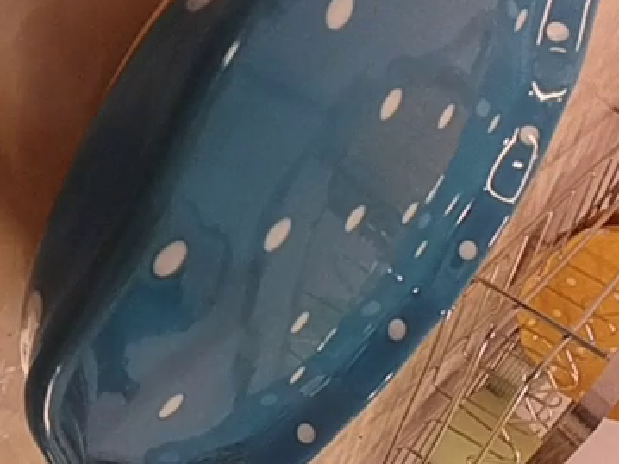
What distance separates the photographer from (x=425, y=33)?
12.1 cm

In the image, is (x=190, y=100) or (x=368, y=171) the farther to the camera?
(x=368, y=171)

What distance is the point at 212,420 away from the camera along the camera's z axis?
0.502ft

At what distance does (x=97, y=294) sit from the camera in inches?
3.10

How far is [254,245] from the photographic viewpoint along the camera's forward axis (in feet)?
0.391

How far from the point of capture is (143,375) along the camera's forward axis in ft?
0.365

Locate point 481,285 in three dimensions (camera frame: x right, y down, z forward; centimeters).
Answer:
(11.9, 3.7, 41.0)

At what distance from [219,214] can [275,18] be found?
0.039m

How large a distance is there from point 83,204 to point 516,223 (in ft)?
1.103

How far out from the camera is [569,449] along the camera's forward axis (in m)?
0.240

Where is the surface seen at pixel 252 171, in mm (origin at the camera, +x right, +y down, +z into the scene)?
(-10, -11, 106)

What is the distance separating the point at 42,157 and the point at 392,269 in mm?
117

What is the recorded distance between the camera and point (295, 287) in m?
0.144

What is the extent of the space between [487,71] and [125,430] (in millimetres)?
127

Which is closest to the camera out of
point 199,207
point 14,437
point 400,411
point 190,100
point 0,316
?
point 190,100

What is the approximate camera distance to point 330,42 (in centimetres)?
10.0

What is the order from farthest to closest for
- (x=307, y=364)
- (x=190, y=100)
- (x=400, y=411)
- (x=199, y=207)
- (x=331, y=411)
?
(x=400, y=411), (x=331, y=411), (x=307, y=364), (x=199, y=207), (x=190, y=100)

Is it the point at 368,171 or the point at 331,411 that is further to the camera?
the point at 331,411

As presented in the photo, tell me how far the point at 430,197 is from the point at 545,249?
0.346 m

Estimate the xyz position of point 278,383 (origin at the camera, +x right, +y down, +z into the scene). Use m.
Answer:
(-0.009, 0.044, 0.175)

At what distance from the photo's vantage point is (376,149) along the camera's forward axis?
0.443 ft

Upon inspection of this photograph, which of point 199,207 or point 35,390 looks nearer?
point 35,390
